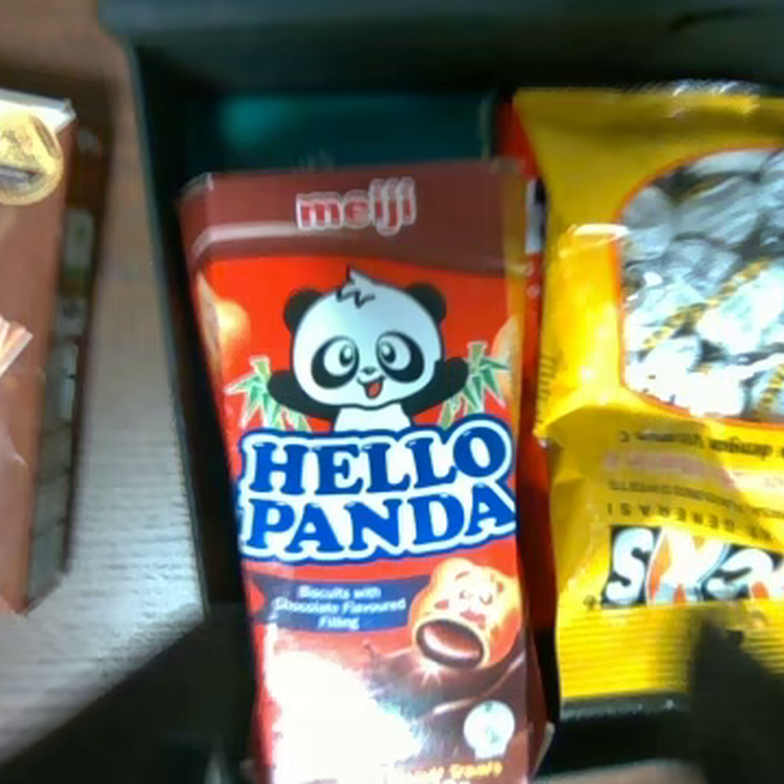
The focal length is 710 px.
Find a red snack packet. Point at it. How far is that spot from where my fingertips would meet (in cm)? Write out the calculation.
Where the fingertips would meet: pixel (444, 642), depth ≈ 9.5 cm
Red snack packet: pixel (351, 260), depth ≈ 14.3 cm
Forward = object depth - fingertip depth = 14.3 - 9.5 = 4.8 cm
Right of the fingertips ≈ -1.9 cm
Down from the fingertips ≈ -6.0 cm
Straight-line distance = √(forward² + right² + down²) = √(4.8² + (-1.9)² + (-6.0)²) = 7.9 cm
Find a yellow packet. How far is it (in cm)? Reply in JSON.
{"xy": [719, 366], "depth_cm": 19.0}
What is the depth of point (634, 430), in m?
0.195
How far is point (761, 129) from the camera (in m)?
0.182
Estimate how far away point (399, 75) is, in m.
0.170
